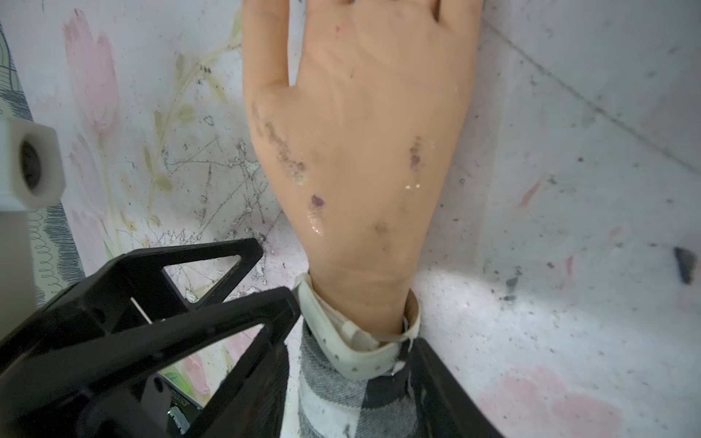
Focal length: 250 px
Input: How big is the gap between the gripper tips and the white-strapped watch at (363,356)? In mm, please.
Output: 6
